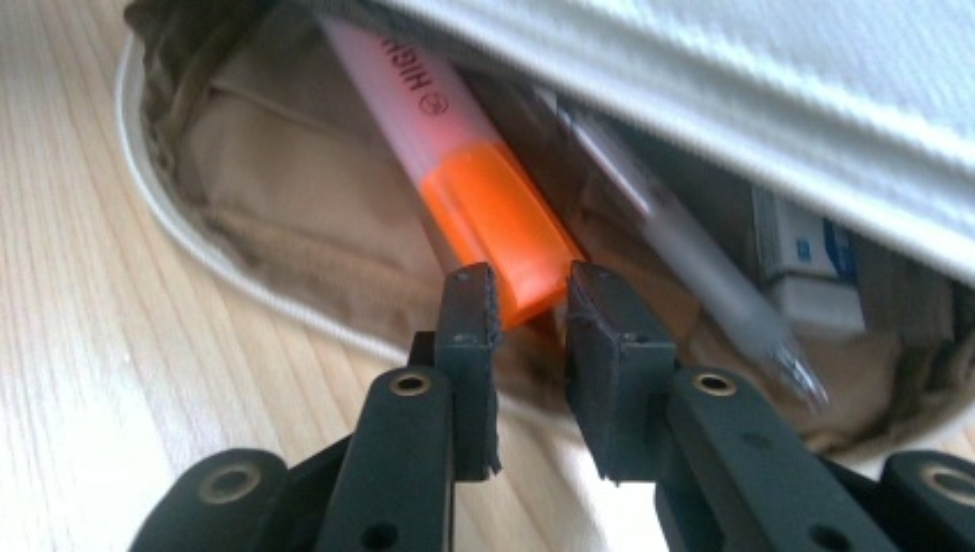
Input: Suppose the picture is mirrored top-to-bottom. Is the white eraser then to the right or left of the orange cap at <495, 212>?
Output: Right.
Input: Which way would a fan aimed from the orange cap at <495, 212> at the white eraser push the air, left or right as seen by the camera?
Output: Right.
